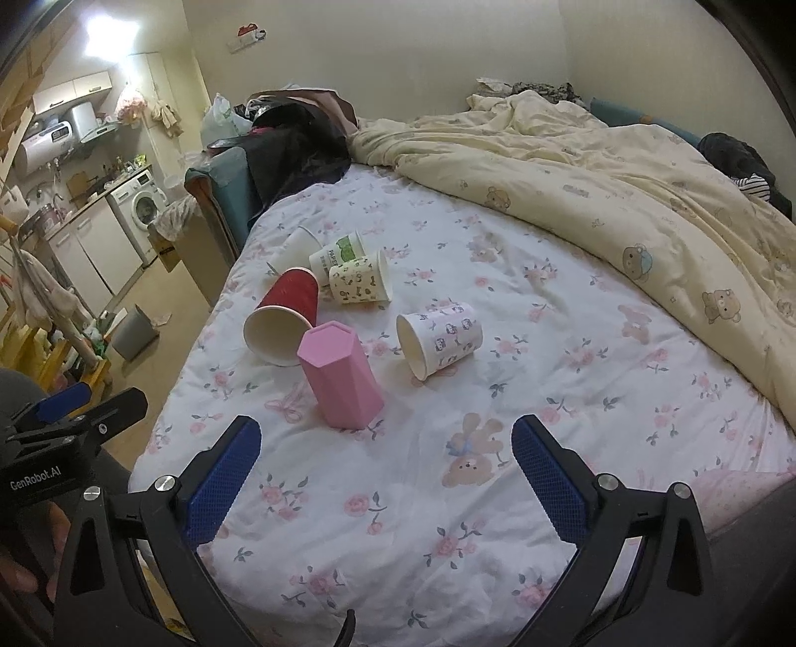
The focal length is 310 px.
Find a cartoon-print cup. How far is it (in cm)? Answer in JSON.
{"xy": [441, 339], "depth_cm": 28.7}
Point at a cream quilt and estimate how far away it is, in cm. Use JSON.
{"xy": [622, 184], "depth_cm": 44.8}
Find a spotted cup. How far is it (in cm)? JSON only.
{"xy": [361, 281], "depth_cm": 38.6}
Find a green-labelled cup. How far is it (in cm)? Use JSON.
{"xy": [339, 254], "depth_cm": 43.2}
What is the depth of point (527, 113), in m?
0.848
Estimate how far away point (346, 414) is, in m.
0.282
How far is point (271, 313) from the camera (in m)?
0.323
